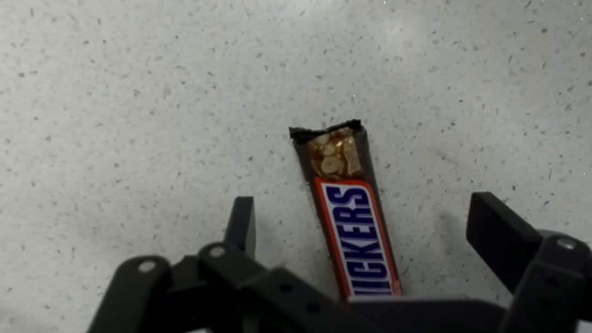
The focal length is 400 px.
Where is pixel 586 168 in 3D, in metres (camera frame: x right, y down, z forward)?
(0.145, 0.001, 0.202)

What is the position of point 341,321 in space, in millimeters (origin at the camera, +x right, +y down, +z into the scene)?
(9, 31, 79)

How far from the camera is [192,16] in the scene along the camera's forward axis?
0.622 feet

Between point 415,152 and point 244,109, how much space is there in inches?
3.46

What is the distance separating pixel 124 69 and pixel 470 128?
173mm

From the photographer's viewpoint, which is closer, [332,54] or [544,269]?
[544,269]

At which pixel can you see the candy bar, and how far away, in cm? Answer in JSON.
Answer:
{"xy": [351, 214], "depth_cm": 18.3}

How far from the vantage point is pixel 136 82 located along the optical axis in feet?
0.636

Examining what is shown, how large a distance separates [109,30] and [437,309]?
0.186m

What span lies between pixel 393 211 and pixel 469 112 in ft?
0.201

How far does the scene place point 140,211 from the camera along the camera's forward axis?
0.666 ft

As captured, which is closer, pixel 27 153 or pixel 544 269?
pixel 544 269

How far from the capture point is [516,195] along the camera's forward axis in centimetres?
20.3

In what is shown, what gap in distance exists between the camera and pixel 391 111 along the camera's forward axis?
0.646 ft

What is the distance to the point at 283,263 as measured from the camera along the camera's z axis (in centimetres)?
20.8

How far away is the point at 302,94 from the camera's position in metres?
0.195

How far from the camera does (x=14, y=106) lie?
19.5cm
